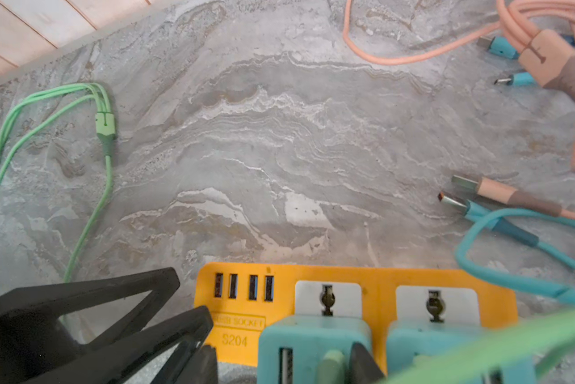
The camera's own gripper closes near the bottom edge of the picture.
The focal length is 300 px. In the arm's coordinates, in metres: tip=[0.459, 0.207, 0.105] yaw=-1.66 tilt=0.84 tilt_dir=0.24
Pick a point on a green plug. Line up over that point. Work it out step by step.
Green plug: pixel (330, 367)
Where the gripper would land: (292, 358)
Offset right in the image ≈ 0.014 m
Offset up in the image ≈ -0.001 m
Image right, in the arm's axes = (cos(yaw), sin(yaw)) = (cos(-1.66), sin(-1.66)) = (-0.089, -0.996)
Image up, in the arm's axes = (-sin(yaw), cos(yaw)) = (0.996, -0.089)
Move = offset right × image right + offset up × image up = 0.014 × (-0.089, -0.996) + (-0.001) × (0.996, -0.089) = (-0.002, -0.014) m
New position = tip + move = (0.459, 0.207) + (-0.002, -0.014) = (0.457, 0.193) m
Length of the move = √((-0.002)² + (-0.014)²) = 0.014 m
Lined up before moving (within 0.02 m)? 0.014 < 0.02, so yes
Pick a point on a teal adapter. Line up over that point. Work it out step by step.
Teal adapter: pixel (314, 339)
Where the gripper would land: (292, 358)
Offset right in the image ≈ 0.008 m
Offset up in the image ≈ 0.006 m
Image right, in the arm's axes = (cos(yaw), sin(yaw)) = (cos(-1.66), sin(-1.66)) = (-0.089, -0.996)
Image up, in the arm's axes = (-sin(yaw), cos(yaw)) = (0.996, -0.089)
Move = offset right × image right + offset up × image up = 0.008 × (-0.089, -0.996) + 0.006 × (0.996, -0.089) = (0.005, -0.009) m
New position = tip + move = (0.459, 0.207) + (0.005, -0.009) = (0.464, 0.198) m
Length of the move = √(0.005² + (-0.009)²) = 0.010 m
Lined up before moving (within 0.02 m)? 0.010 < 0.02, so yes
